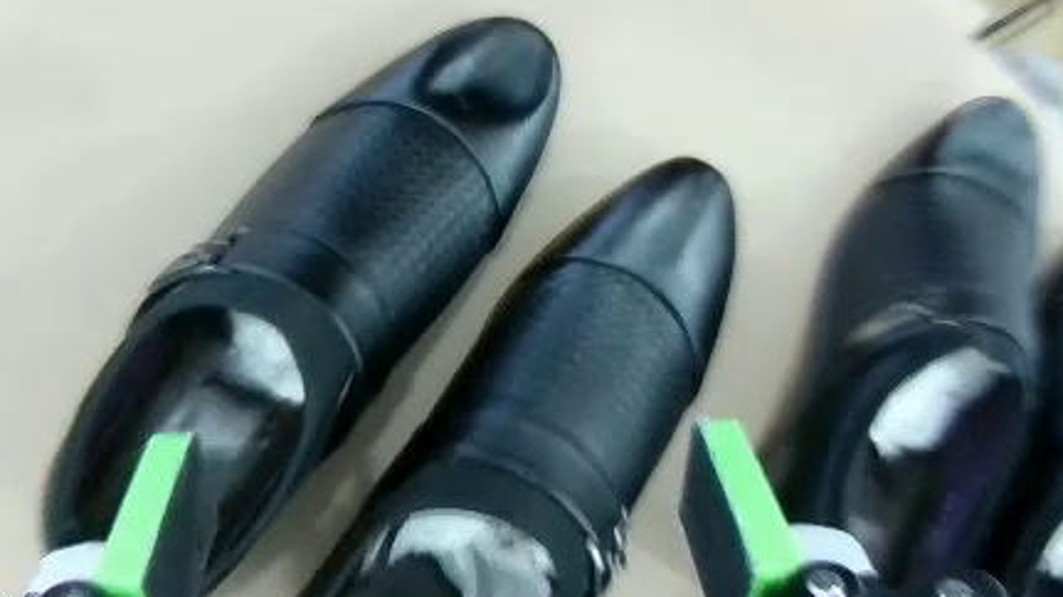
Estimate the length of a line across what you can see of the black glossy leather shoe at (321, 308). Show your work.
Physical size: about 7.1 cm
Edges: (220, 228), (392, 364)
Size in pixels = sqrt((392 - 220)^2 + (364 - 228)^2) = 219 px
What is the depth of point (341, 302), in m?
0.272
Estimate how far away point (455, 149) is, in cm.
32.1
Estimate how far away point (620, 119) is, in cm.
37.9
